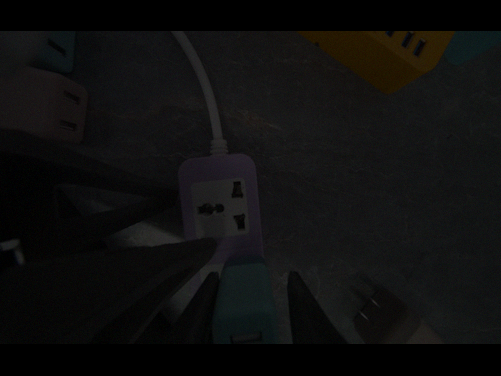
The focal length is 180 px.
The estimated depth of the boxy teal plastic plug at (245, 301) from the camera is 7 centimeters.
